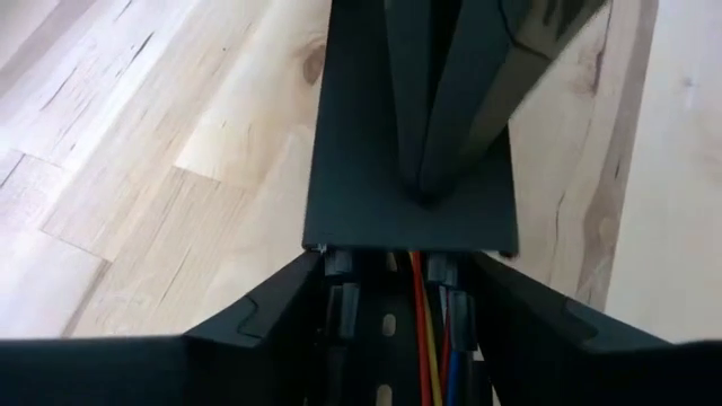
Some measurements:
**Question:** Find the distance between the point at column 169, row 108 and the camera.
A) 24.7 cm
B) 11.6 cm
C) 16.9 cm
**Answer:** C) 16.9 cm

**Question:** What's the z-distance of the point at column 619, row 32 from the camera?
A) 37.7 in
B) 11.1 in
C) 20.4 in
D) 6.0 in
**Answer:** D) 6.0 in

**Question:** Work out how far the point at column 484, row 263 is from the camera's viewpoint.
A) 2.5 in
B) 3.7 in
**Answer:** B) 3.7 in

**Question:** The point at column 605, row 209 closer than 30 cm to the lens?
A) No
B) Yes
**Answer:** B) Yes

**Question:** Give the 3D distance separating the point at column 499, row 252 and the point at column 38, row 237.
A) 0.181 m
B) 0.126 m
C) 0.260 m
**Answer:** A) 0.181 m

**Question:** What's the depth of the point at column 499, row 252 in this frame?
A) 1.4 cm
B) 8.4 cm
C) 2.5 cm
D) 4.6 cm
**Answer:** B) 8.4 cm

